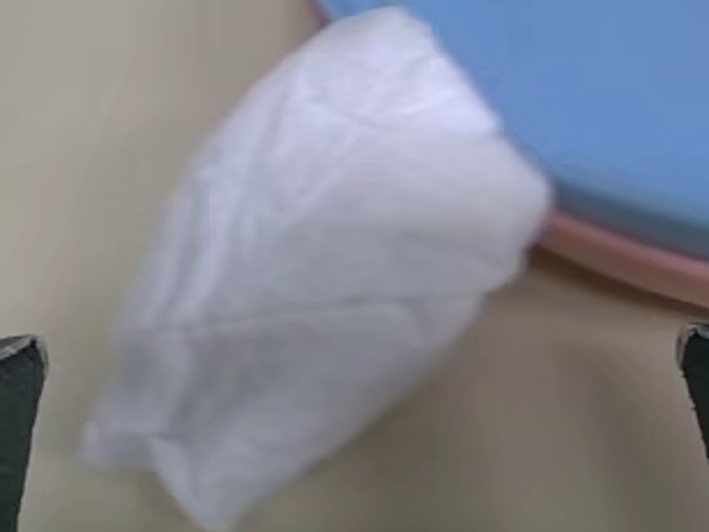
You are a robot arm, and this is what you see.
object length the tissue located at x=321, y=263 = 7 centimeters
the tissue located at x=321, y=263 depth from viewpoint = 12 centimeters
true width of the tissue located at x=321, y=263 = 4 centimeters
